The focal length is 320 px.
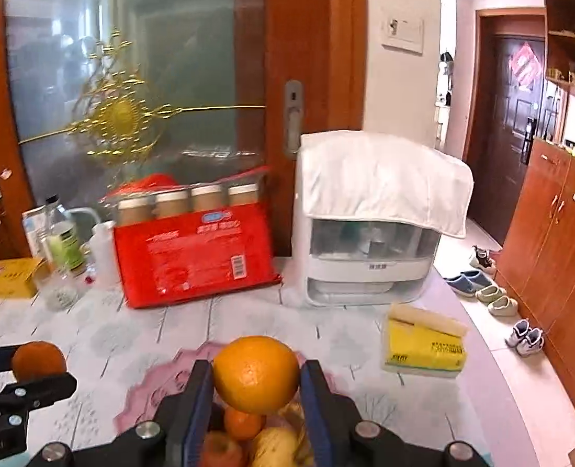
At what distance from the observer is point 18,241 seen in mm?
667

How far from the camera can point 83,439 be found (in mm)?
299

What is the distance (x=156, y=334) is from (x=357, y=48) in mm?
639

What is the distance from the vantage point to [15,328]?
457 millimetres

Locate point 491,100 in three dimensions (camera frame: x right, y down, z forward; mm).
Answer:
(1992, -1380, 2475)

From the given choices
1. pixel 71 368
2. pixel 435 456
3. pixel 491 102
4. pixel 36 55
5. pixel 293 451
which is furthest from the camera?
pixel 491 102

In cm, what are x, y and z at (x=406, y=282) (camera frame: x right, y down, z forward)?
(22.5, 8.5, 56.6)

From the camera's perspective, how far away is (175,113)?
23.83 inches

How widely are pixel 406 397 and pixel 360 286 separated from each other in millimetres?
221

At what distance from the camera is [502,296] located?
1.731m

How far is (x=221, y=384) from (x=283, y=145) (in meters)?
0.583

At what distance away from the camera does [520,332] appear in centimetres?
142.9

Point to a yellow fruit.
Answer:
(275, 456)

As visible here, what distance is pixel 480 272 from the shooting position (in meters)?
1.974

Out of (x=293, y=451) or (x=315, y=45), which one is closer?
(x=293, y=451)

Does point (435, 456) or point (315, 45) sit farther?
point (315, 45)

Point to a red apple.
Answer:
[220,458]

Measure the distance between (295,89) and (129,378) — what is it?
23.22 inches

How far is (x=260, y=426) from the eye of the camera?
30.0cm
